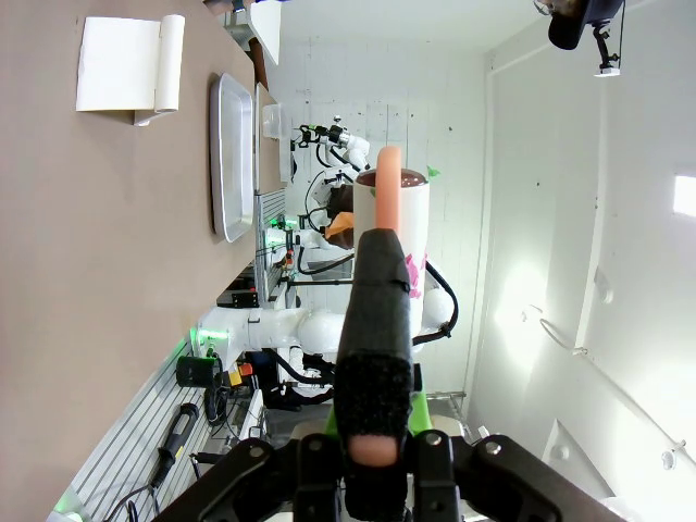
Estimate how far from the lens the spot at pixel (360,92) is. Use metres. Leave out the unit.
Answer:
3.60
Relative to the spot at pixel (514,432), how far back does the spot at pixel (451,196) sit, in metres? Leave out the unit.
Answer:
0.78
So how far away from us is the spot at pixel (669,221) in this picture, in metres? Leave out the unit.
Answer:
1.45
